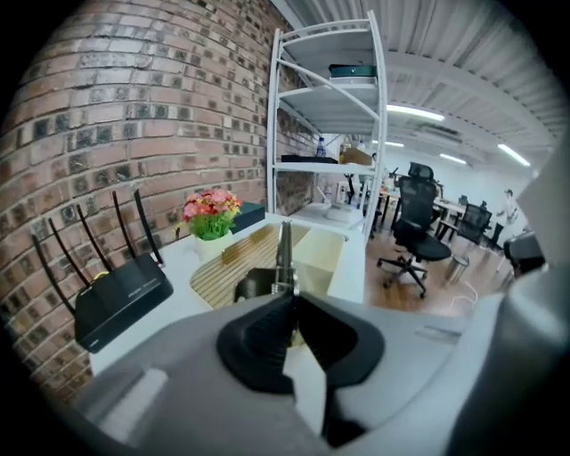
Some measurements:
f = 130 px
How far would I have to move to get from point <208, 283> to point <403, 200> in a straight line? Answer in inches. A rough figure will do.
approx 61 inches
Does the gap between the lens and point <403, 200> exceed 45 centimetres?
Yes.
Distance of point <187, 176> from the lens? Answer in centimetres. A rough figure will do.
It's 40 centimetres away.
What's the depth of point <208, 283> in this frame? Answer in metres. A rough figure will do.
I'd say 0.12 metres.
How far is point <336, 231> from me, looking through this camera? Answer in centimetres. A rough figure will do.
53 centimetres from the camera.
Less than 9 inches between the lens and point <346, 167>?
No.
